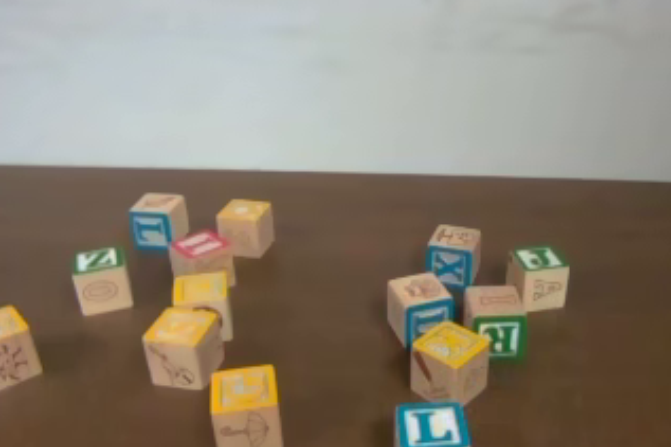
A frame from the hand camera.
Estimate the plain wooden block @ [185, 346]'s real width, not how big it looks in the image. 1.6 in.
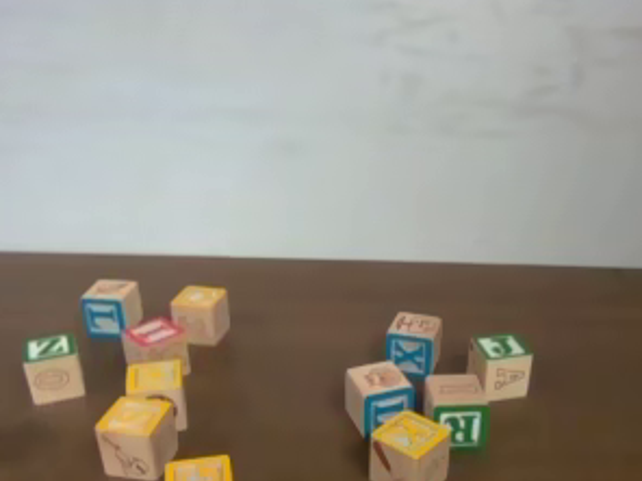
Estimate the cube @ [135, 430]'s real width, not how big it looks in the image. 1.6 in.
